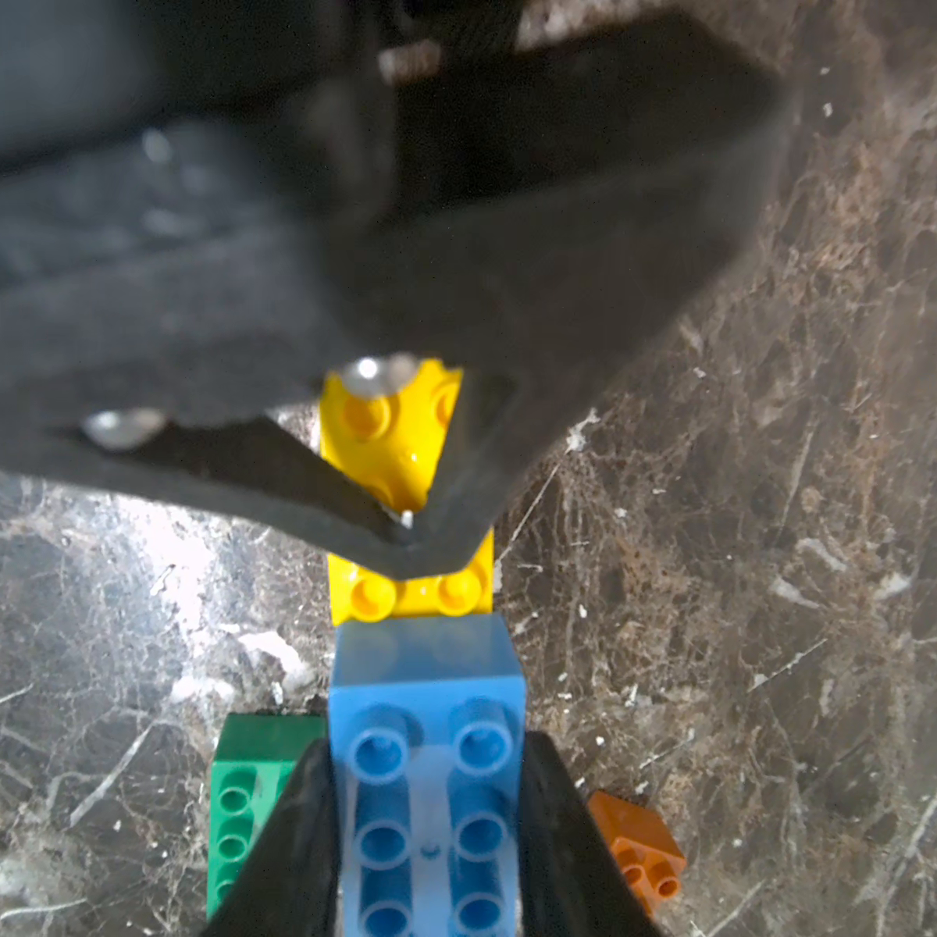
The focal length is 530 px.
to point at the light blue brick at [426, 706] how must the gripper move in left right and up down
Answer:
0.0 inches to the left and 0.6 inches up
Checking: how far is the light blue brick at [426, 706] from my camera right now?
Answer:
3.4 inches
